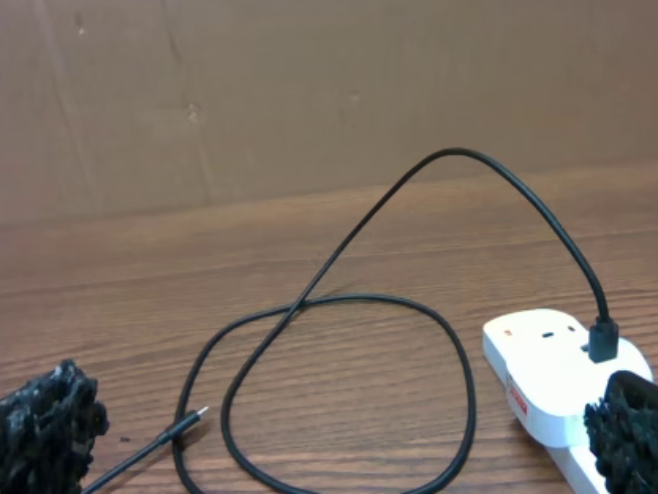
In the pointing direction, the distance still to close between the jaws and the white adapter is 12.7 centimeters.
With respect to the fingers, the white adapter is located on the right.
